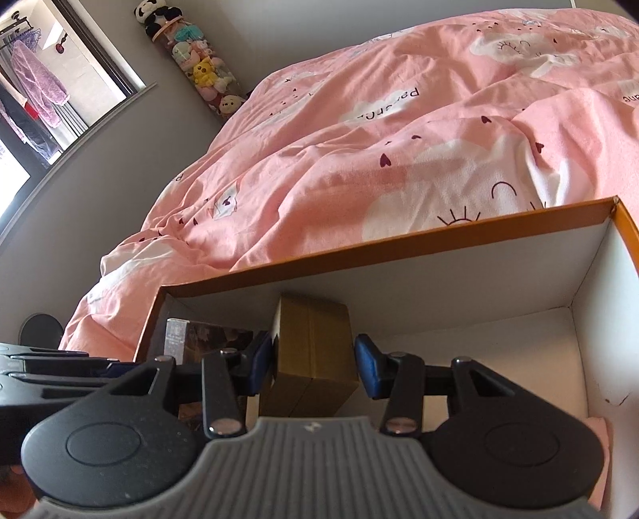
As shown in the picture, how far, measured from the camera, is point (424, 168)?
0.785ft

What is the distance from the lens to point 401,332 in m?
0.22

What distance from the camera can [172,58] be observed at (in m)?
1.53

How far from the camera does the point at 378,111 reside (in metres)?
0.46

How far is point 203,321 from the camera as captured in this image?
0.24 meters

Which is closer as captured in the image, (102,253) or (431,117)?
(431,117)

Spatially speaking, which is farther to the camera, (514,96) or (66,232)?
(66,232)

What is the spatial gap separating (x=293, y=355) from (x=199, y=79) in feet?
6.92

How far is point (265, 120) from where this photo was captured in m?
0.63

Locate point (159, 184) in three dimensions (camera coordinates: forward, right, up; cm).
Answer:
(148.2, -87.7, 47.5)

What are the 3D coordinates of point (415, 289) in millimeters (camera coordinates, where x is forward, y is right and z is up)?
(169, 59, -12)

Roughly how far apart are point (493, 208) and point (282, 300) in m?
0.20

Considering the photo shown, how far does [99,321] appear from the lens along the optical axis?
311mm

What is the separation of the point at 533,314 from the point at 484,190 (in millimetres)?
114

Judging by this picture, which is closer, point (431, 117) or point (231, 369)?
point (231, 369)

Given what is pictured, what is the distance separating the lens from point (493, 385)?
0.07m

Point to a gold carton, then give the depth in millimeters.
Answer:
[313, 347], 140 millimeters

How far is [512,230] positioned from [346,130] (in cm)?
38.8
